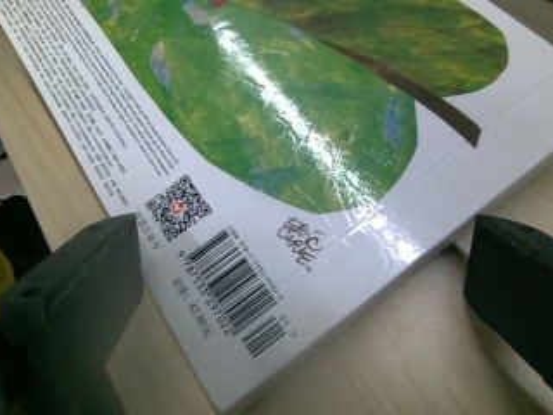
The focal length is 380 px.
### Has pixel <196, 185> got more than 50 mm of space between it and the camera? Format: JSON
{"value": true}

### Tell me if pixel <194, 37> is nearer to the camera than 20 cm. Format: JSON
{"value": true}

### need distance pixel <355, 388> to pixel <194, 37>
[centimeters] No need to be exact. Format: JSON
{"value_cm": 11}

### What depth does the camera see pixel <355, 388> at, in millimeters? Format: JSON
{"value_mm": 95}

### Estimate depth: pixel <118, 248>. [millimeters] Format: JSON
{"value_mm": 75}

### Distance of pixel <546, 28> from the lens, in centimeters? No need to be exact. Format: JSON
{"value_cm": 13}

